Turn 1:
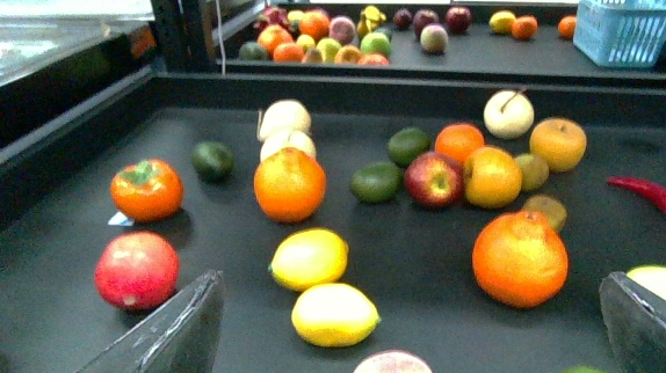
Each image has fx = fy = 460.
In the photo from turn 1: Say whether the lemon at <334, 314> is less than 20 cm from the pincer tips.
No.
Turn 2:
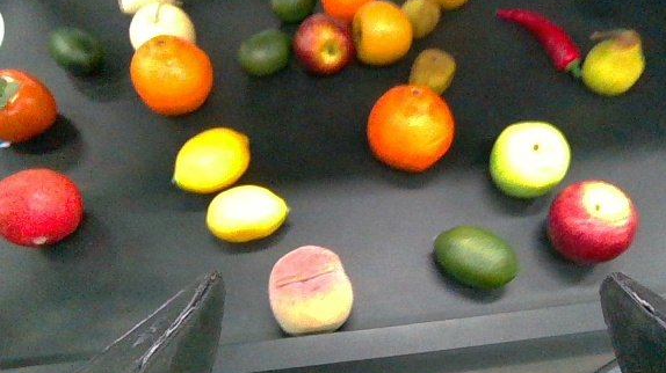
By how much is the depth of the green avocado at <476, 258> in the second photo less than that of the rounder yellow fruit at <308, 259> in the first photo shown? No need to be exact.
10 cm.
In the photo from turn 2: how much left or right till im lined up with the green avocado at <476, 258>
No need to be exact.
Right: 8 cm.
